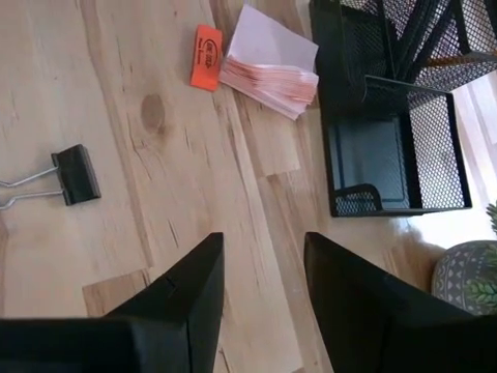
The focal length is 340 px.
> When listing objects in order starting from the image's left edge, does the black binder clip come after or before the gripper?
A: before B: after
A
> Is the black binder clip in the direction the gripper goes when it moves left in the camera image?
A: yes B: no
A
